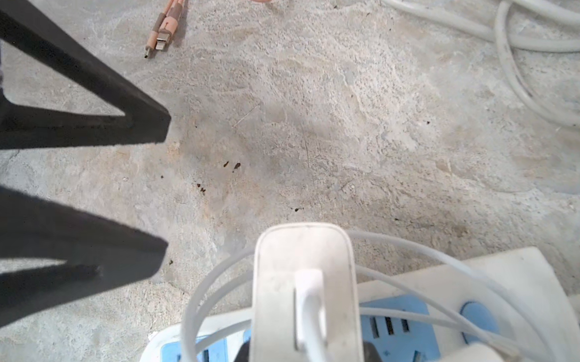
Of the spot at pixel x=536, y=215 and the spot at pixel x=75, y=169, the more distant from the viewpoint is the spot at pixel x=75, y=169.
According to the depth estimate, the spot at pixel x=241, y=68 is 10 inches from the camera.
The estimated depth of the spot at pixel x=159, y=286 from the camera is 8 inches.
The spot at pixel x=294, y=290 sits 3 inches from the camera.
